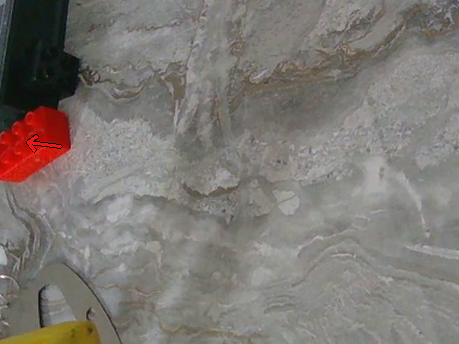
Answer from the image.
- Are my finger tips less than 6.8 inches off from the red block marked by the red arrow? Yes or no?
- No.
